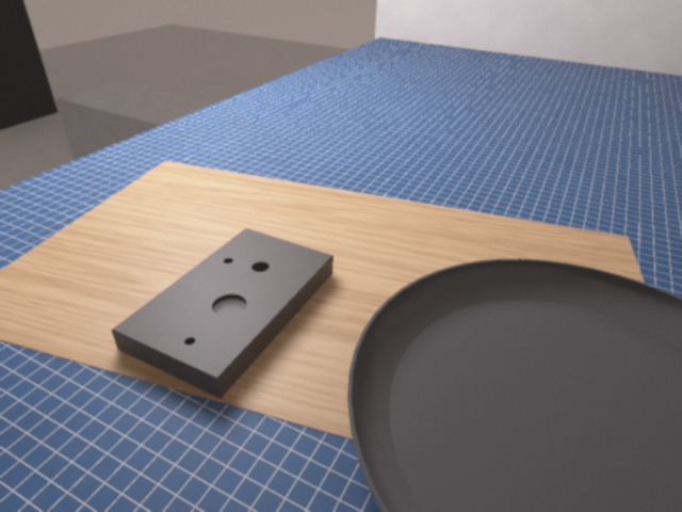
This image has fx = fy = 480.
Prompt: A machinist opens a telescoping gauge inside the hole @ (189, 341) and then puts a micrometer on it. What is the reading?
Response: ~0.6 centimeters

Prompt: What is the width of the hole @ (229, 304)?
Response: ~1.9 centimeters

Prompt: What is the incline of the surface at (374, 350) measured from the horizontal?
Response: ~39 deg

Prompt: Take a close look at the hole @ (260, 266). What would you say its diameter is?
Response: ~1.1 centimeters

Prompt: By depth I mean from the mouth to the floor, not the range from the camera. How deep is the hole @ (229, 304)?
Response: ~0.4 centimeters

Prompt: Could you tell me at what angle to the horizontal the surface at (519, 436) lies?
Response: ~0 deg

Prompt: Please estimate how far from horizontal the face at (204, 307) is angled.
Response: ~0 deg

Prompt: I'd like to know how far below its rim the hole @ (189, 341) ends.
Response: ~0.4 centimeters

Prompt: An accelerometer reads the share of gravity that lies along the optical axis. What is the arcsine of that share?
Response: ~35 deg

